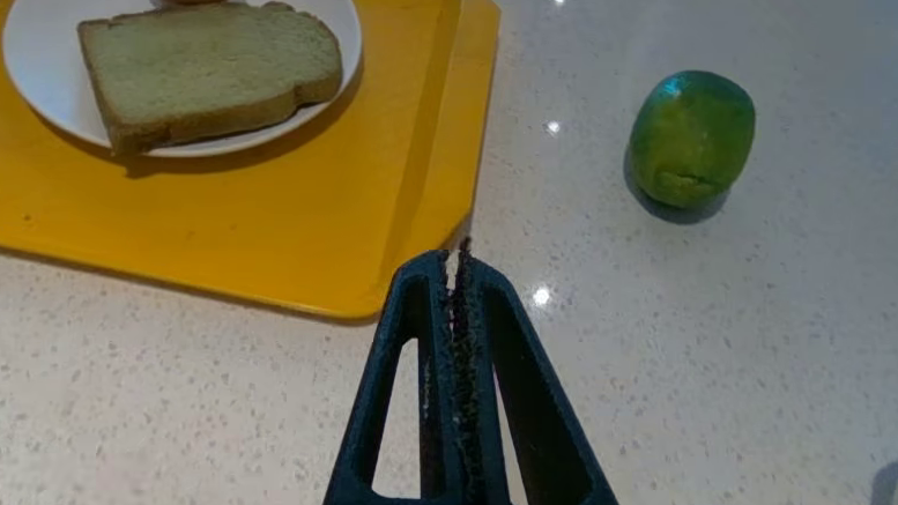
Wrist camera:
Prompt: The lime width? Round it.
Response: 2 inches.

